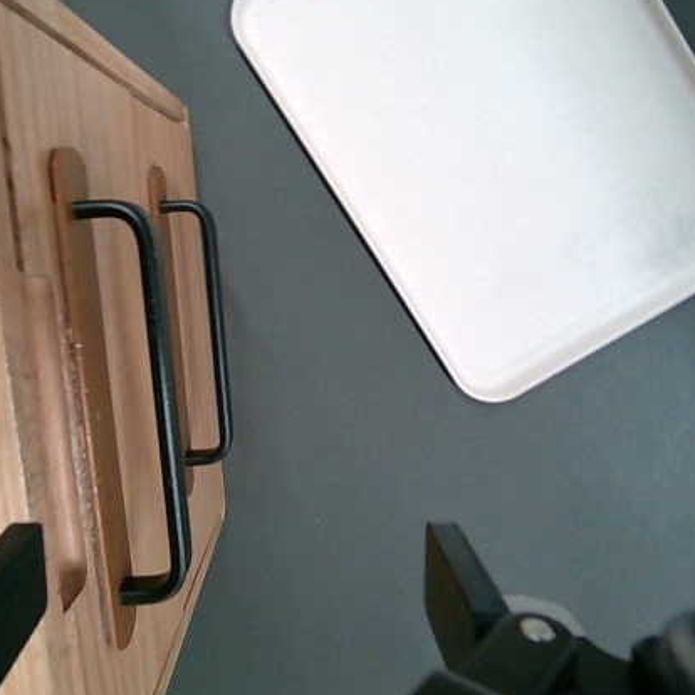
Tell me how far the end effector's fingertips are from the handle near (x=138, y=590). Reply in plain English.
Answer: The handle near (x=138, y=590) lies roughly 13.8 centimeters from the fingertips.
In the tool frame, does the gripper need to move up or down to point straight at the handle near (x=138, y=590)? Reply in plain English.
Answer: For pointing at the handle near (x=138, y=590), the required vertical shift in the tool frame is down.
